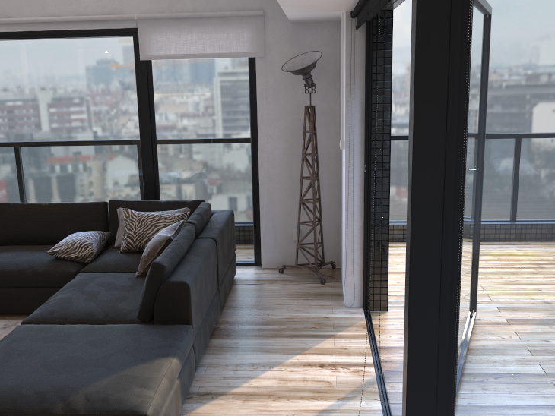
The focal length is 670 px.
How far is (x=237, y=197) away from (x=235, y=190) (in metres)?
0.06

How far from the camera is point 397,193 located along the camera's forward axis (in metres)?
6.81

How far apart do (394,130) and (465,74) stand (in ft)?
135

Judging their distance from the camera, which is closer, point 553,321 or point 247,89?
point 553,321

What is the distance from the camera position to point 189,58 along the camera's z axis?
18.2 ft

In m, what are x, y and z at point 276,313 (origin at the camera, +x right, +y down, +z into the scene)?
(-0.01, 0.75, 4.76)

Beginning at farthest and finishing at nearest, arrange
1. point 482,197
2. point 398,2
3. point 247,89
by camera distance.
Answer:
point 247,89, point 398,2, point 482,197

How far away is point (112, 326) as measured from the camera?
362cm

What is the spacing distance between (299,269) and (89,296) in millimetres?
2207

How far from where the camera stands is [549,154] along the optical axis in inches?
81.5

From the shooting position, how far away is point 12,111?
19.1 ft

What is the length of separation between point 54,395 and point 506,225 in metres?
1.95

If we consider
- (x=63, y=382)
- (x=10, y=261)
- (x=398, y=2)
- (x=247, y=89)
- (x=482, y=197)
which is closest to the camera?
(x=482, y=197)

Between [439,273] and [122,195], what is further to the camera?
[122,195]

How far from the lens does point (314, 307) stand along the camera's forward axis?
487 cm

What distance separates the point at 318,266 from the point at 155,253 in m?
1.68

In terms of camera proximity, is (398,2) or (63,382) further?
(398,2)

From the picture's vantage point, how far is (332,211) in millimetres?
5751

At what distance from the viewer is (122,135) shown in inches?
229

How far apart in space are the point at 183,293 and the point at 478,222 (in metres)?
1.95

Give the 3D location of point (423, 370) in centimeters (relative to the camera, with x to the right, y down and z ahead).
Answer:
(48, 53, 219)

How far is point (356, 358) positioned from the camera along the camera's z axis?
399cm

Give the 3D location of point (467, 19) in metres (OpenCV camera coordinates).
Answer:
(0.55, -0.55, 1.99)
